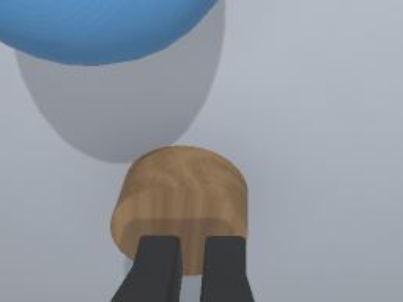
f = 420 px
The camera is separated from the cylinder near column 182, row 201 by 161 mm.
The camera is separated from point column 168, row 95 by 157 mm.
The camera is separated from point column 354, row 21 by 130 mm.
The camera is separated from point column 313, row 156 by 170 mm.
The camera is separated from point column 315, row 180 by 179 mm.
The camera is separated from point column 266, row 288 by 235 mm.
